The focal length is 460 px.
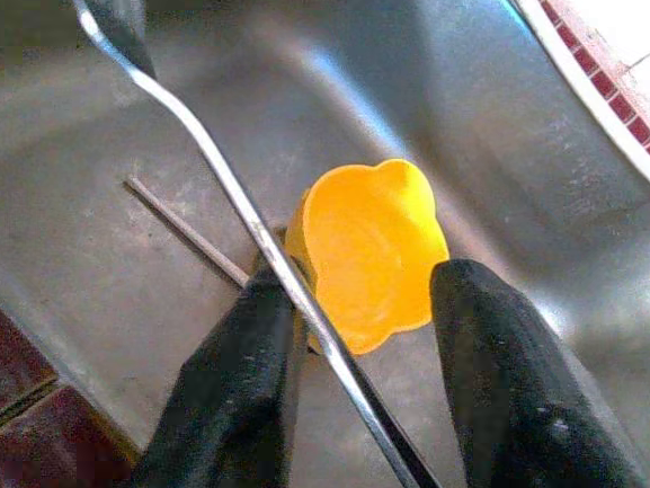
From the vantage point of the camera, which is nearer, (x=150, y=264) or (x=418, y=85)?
(x=150, y=264)

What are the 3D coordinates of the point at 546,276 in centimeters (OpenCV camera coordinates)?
(16.6, 2.4, 33.4)

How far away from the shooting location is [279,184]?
0.283 meters

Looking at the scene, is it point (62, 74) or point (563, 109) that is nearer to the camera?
point (62, 74)

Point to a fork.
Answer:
(195,132)

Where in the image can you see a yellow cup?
[368,250]

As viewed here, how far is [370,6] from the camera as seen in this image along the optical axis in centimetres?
29.6

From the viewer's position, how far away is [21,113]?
0.733ft

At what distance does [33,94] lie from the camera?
224 millimetres

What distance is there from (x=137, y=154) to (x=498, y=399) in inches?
9.20

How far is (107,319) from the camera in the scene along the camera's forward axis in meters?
0.213

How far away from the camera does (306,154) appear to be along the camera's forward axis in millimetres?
307

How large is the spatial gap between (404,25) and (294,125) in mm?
98

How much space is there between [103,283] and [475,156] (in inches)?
9.82

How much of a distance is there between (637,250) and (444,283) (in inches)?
10.61

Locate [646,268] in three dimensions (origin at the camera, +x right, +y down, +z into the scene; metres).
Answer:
(0.211, 0.016, 0.292)

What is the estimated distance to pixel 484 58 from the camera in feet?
0.927

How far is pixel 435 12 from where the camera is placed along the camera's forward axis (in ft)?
0.929
